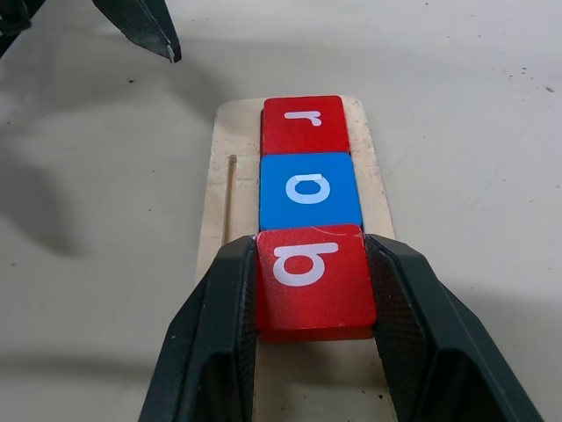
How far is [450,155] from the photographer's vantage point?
12.9cm

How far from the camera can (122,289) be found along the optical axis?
0.105 metres

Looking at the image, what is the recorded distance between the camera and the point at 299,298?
0.279ft

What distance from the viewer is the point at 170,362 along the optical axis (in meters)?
0.058

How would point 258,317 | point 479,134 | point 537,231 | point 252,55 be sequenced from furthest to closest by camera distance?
point 252,55 → point 479,134 → point 537,231 → point 258,317

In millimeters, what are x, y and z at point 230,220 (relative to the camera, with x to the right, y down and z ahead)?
(-15, 3, 112)

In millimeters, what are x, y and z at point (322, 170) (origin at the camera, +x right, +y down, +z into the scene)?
(15, -13, 114)

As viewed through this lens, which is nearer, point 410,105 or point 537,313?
point 537,313

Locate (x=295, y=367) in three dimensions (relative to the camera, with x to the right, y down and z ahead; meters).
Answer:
(0.005, 0.040, 0.089)

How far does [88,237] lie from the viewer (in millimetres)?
116

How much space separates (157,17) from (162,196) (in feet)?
0.186

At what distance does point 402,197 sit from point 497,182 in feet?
0.116

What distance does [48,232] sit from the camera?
0.386 feet

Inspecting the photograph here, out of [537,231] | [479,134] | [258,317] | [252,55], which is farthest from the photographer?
[252,55]

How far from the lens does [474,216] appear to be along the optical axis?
0.114 metres

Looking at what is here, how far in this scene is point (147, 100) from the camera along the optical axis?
6.03 inches

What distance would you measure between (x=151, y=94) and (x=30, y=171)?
0.191 feet

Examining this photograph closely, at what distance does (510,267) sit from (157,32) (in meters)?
0.126

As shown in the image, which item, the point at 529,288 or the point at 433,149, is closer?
the point at 529,288

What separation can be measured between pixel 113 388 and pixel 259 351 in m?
0.039

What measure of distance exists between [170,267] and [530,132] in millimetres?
144

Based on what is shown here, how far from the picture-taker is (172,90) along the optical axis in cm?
15.6
